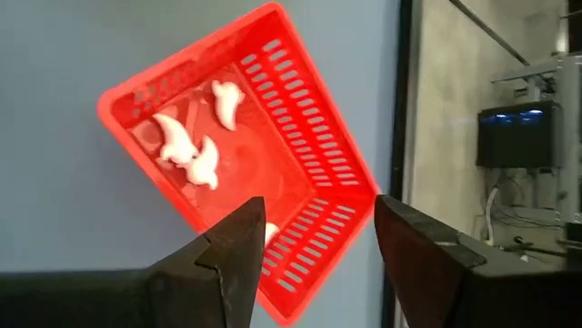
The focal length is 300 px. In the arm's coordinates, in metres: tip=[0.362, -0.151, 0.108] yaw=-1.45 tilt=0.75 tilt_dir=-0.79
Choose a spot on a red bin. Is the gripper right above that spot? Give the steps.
Red bin: pixel (238, 145)
Spot straight below the gripper: (209, 202)
Error right in the image ≈ 0.020 m
Error up in the image ≈ 0.040 m
Image right, in the arm's axes = (cos(yaw), sin(yaw)) = (cos(-1.45), sin(-1.45)) = (0.121, -0.993)
Image up, in the arm's axes = (-sin(yaw), cos(yaw)) = (0.993, 0.121)
Move = error right × image right + error up × image up = 0.020 × (0.121, -0.993) + 0.040 × (0.993, 0.121) = (0.042, -0.015) m
Goal = tip + move = (0.362, -0.151) + (0.042, -0.015) = (0.404, -0.166) m
Distance to move = √(0.042² + (-0.015)²) = 0.045 m
Lined up (within 0.02 m)? 0.045 ≥ 0.02, so no
